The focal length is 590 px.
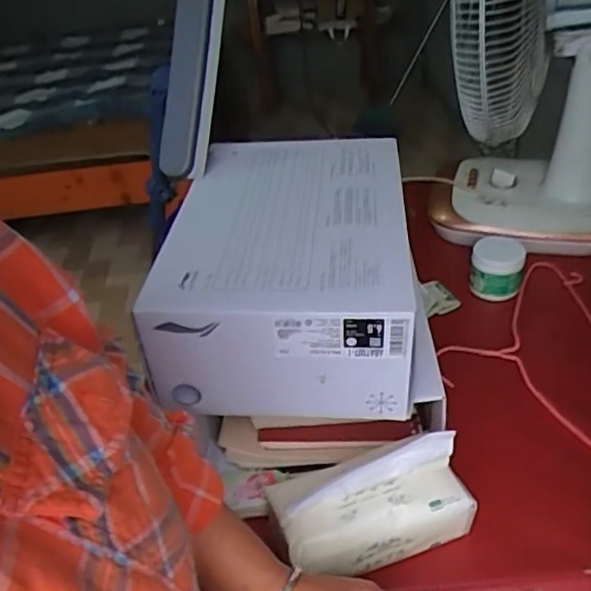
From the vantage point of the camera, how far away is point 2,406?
227 mm

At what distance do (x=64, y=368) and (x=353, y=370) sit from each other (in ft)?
0.940

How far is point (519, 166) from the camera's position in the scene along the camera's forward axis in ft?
3.569

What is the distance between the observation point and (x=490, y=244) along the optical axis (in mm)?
873

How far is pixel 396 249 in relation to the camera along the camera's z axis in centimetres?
53.8

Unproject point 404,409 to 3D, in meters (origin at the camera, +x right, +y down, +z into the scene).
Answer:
(0.096, 0.100, 0.523)

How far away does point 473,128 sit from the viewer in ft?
2.897

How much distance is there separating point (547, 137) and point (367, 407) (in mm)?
734

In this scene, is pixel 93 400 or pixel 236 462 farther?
pixel 236 462

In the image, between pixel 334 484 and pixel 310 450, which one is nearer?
pixel 334 484

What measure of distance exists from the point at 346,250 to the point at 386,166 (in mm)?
197

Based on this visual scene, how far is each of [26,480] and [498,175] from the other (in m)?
0.934

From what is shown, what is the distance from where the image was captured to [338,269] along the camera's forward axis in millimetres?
513

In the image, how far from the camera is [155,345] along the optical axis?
0.507 metres

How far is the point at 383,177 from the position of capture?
66.2 cm

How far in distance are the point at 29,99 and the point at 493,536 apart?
8.166 feet

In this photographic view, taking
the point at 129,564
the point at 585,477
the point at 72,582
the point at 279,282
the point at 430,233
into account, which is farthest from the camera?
the point at 430,233

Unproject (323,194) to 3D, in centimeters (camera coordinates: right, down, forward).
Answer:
(2.9, -10.8, 62.9)

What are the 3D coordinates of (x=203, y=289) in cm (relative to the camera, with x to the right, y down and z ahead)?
(-7.6, -0.5, 49.4)

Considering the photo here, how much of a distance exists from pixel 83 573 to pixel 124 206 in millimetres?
2133

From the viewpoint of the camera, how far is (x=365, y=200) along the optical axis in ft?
1.961

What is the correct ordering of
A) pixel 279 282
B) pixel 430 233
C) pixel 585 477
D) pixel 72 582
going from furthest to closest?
pixel 430 233 → pixel 585 477 → pixel 279 282 → pixel 72 582

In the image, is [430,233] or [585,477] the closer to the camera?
[585,477]
